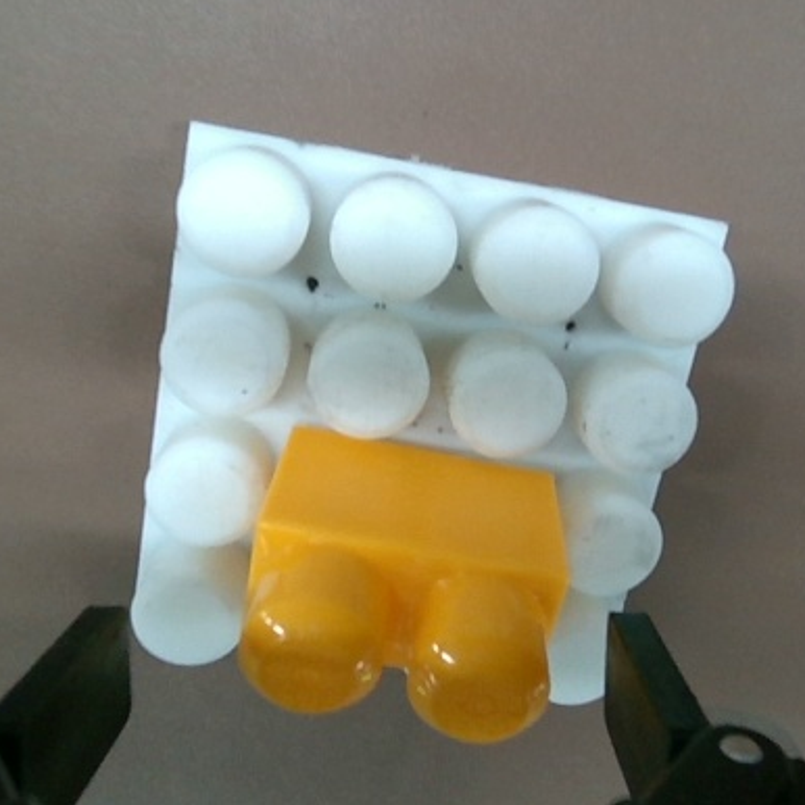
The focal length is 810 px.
The end effector points straight at the yellow block after shifting 0.8 centimeters right and 1.5 centimeters up.
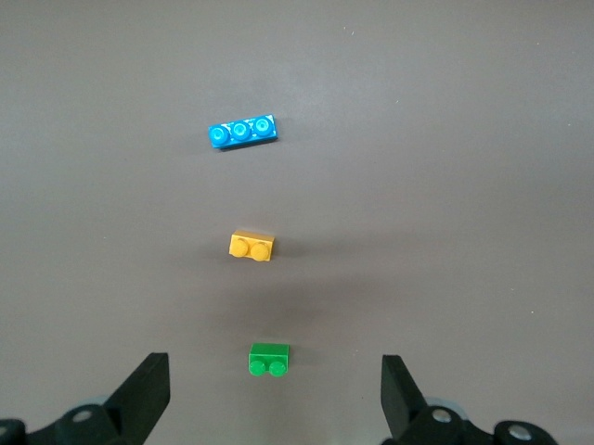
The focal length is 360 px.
The end effector points straight at the yellow block after shifting 6.8 centimeters left and 0.1 centimeters up.
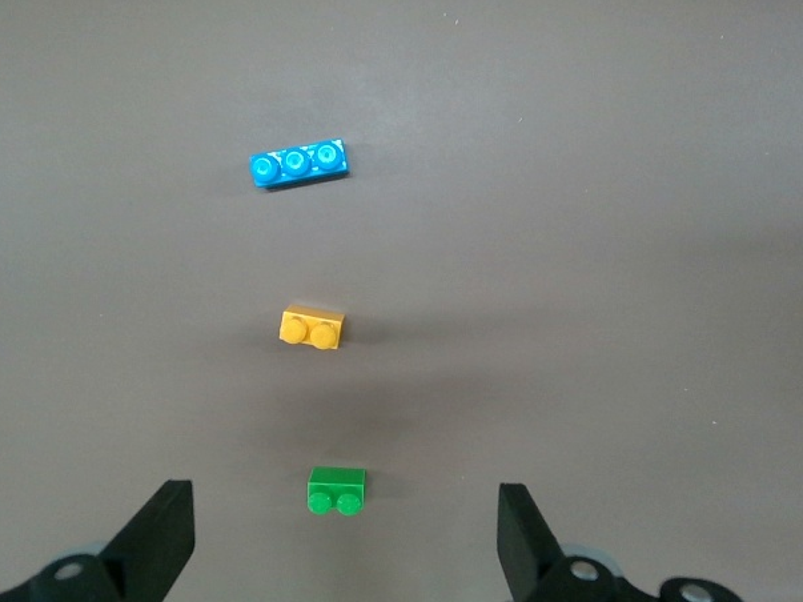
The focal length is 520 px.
The end effector points straight at the yellow block after shifting 5.8 centimeters left and 0.0 centimeters up.
